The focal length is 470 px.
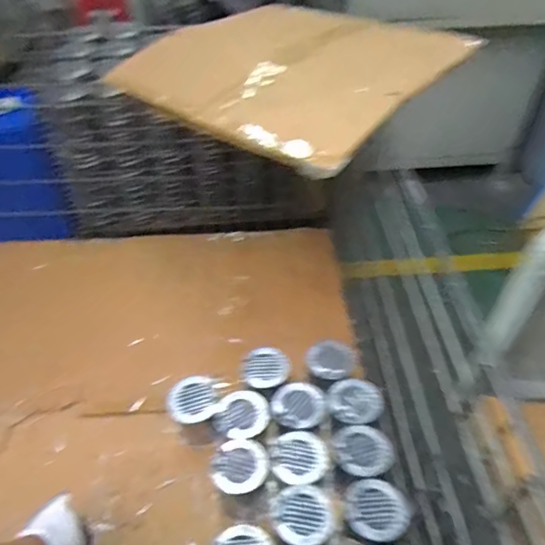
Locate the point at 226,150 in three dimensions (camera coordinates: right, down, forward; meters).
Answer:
(-0.157, -0.415, 1.586)

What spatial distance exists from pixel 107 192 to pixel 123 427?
966 millimetres

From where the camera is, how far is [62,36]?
1530 millimetres

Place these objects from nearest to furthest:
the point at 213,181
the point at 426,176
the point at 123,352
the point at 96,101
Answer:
the point at 123,352 → the point at 96,101 → the point at 213,181 → the point at 426,176

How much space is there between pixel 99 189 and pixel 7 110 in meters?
0.413

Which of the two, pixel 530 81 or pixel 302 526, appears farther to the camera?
pixel 530 81

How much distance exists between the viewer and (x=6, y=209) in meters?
1.290

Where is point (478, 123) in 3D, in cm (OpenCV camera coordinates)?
(89.7, -65.0, 203.5)

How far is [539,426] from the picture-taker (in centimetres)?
47.6

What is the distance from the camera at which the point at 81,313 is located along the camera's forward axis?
3.877 feet

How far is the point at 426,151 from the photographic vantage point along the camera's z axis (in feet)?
6.937

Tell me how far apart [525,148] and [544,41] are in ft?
1.412

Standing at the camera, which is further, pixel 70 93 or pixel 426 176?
pixel 426 176

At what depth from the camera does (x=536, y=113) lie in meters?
1.977

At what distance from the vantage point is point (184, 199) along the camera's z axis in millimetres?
1713

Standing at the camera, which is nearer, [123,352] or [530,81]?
[123,352]

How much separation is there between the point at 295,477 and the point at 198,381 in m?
0.243

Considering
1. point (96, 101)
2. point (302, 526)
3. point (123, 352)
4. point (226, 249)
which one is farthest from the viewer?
point (96, 101)

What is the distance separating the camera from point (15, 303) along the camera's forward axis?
3.936 feet

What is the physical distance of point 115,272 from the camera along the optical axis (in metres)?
1.287

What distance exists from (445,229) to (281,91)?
5.273 feet

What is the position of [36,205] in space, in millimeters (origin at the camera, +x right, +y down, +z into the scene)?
(-671, -191, 1331)

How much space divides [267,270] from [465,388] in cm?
81.8
